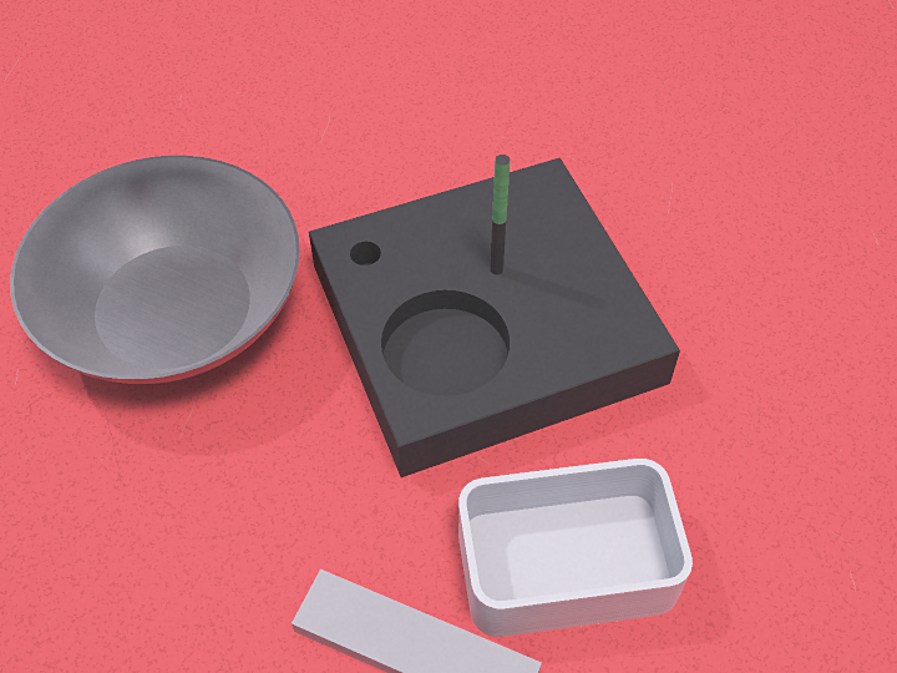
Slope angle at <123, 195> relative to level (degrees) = 56
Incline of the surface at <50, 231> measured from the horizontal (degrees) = 63
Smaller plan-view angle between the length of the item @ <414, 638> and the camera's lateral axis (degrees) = 24
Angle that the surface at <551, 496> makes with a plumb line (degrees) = 0
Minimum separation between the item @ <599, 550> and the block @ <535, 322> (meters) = 0.02
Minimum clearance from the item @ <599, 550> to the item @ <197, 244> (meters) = 0.09
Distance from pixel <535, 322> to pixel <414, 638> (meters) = 0.13
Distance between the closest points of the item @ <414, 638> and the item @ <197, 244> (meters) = 0.08
